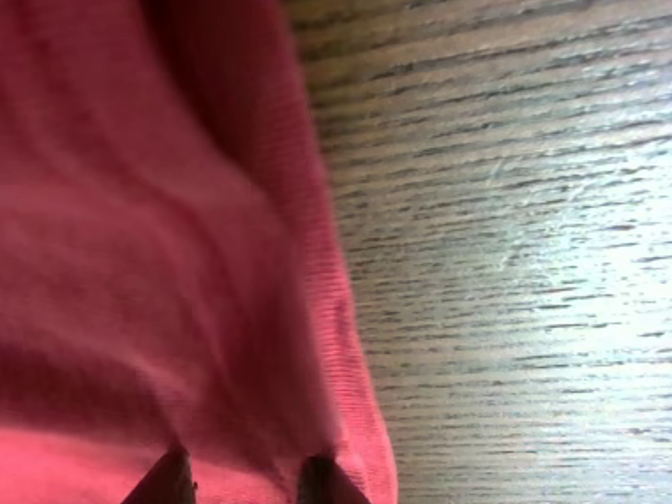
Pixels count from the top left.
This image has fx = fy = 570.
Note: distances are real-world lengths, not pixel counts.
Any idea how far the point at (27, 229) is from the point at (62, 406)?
About 3.3 cm.

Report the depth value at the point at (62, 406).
Roughly 8.6 cm.

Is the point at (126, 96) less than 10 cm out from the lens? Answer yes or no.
Yes.

